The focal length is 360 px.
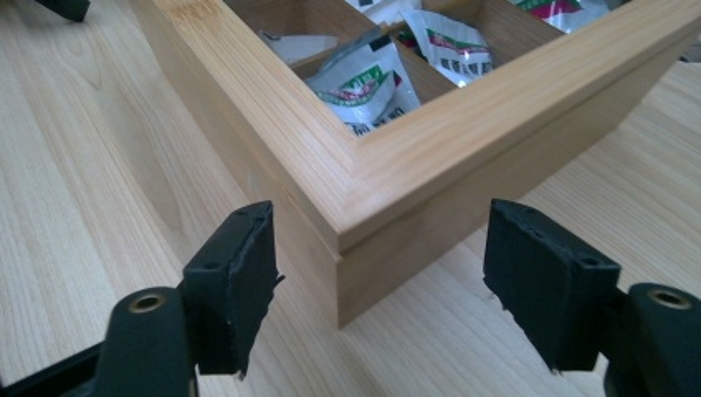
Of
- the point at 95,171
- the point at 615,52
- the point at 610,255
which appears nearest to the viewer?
the point at 615,52

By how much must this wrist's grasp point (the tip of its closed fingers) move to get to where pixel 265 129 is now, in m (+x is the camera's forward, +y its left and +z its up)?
(0.004, 0.036, 0.029)

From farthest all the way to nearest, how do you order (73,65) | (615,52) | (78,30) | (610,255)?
(78,30), (73,65), (610,255), (615,52)

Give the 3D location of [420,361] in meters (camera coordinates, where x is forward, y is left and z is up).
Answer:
(0.156, -0.031, -0.071)

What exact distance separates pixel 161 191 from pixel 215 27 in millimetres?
102

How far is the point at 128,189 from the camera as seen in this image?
0.668 feet

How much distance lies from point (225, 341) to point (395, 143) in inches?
2.96

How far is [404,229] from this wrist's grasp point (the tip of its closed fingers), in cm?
1.3

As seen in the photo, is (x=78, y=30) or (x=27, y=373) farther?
(x=78, y=30)

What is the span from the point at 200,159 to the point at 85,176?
0.216 ft

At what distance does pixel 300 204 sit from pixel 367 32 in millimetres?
91

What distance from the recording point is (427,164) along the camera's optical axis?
11.0cm

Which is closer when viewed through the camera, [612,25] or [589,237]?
[612,25]

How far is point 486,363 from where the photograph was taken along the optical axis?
0.156 meters

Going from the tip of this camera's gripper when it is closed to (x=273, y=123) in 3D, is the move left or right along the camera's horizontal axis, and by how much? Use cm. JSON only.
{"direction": "left", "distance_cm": 3.4}

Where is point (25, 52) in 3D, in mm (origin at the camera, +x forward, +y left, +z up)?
(272, 247, 111)

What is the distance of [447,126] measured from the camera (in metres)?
0.119

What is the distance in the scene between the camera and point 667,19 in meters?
0.161

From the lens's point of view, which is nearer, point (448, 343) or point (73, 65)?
point (448, 343)

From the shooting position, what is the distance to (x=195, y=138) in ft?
0.741

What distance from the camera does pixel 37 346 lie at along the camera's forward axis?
0.156 metres

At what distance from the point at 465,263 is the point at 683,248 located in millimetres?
119

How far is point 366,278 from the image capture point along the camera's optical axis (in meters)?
0.131

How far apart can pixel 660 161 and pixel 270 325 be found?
9.91 inches

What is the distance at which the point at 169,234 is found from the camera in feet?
0.617

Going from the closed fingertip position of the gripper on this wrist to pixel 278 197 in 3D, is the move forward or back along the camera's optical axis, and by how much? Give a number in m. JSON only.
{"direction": "forward", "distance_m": 0.021}

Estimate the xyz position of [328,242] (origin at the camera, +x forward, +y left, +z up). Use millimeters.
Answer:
(104, 6, -13)
